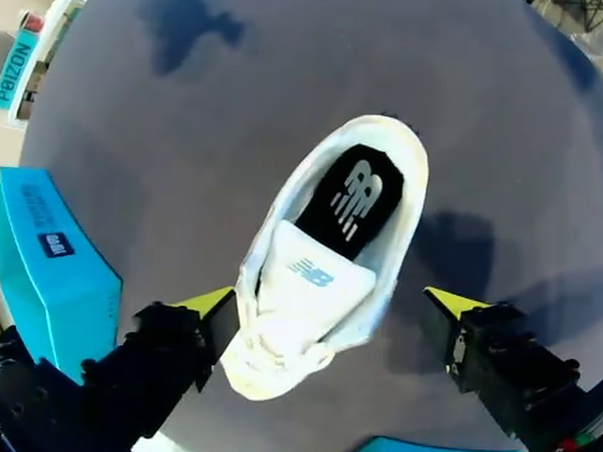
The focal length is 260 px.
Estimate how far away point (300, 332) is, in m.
0.15
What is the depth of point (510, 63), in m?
0.23
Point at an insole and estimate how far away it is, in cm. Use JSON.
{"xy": [355, 196], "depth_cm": 20.2}
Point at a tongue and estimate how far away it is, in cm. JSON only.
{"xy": [310, 289], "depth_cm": 14.6}
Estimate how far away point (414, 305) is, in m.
0.24
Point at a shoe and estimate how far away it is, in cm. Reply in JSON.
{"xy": [321, 266], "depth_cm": 14.4}
